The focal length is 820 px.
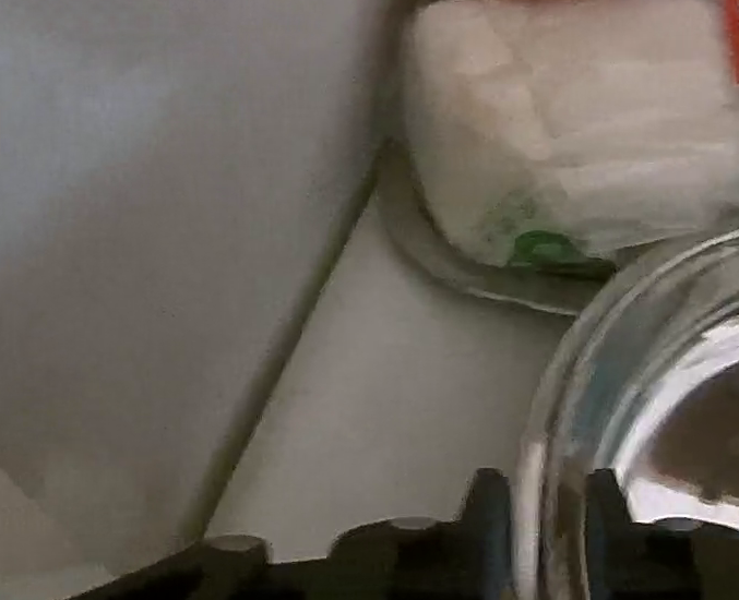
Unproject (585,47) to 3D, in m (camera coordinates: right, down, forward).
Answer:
(0.050, -0.060, 0.183)

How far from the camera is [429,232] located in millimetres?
224

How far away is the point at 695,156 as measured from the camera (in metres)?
0.174

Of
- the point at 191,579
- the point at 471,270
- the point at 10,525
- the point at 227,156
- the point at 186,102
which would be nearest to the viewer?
the point at 191,579

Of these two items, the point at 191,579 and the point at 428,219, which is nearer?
the point at 191,579

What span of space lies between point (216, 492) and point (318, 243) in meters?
0.071

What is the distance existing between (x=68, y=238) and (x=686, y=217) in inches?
5.23

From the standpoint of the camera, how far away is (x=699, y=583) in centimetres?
8.3

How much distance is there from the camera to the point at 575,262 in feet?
0.621

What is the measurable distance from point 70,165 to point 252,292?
8.2 cm

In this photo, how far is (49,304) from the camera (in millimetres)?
120

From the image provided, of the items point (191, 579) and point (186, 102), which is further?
point (186, 102)

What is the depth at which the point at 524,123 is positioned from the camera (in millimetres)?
182

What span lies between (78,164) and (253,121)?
0.056 meters

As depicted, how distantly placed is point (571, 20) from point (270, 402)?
11.9 cm

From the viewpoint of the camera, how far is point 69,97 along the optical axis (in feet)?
0.357

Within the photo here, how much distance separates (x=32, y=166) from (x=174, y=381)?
2.74 inches

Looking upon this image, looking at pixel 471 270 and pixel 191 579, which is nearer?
pixel 191 579

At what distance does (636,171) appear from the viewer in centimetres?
17.6

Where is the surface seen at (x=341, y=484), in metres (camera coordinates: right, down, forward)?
(-0.008, 0.044, 0.192)

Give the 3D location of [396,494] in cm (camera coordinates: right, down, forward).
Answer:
(0.6, 4.6, 19.0)

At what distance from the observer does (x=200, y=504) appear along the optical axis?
18.4cm

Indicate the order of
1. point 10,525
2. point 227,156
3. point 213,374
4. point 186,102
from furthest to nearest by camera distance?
point 213,374, point 227,156, point 186,102, point 10,525
